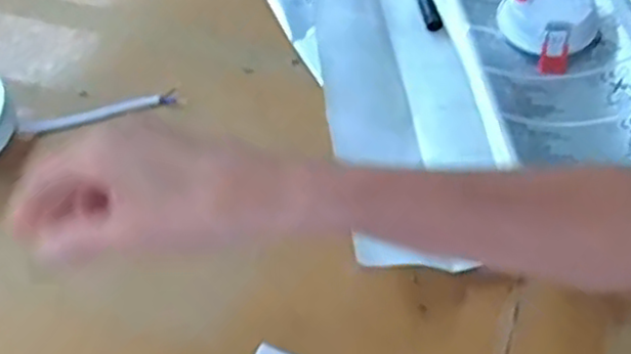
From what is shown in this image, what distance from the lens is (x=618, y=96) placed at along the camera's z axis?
19.20 inches

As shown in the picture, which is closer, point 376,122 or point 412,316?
point 412,316

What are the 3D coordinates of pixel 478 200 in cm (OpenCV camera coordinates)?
(7.2, 1.0, 32.3)

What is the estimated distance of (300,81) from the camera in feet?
1.797

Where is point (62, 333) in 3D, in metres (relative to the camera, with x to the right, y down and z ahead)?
(-0.141, 0.087, 0.439)

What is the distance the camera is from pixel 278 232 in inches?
12.97

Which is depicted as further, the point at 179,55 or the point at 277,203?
the point at 179,55

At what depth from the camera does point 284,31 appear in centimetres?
57.4

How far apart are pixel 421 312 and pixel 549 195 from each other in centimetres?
13.8

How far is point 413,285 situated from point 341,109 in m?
0.129

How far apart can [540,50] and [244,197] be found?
0.285 meters

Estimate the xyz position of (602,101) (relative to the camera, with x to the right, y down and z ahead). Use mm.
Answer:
(197, -51, 491)

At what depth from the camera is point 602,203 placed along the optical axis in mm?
328

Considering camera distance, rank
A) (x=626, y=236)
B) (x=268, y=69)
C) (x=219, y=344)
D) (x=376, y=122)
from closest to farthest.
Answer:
(x=626, y=236)
(x=219, y=344)
(x=376, y=122)
(x=268, y=69)

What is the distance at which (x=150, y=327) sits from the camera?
437 millimetres

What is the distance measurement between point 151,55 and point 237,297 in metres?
0.213

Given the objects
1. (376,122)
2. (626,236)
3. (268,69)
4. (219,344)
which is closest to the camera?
(626,236)

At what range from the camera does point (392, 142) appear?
0.495 meters

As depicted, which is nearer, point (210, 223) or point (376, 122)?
point (210, 223)

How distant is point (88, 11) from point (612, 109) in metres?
0.399

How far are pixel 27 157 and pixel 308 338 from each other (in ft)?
0.744

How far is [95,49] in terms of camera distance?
1.848 ft

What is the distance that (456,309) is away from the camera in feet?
1.426
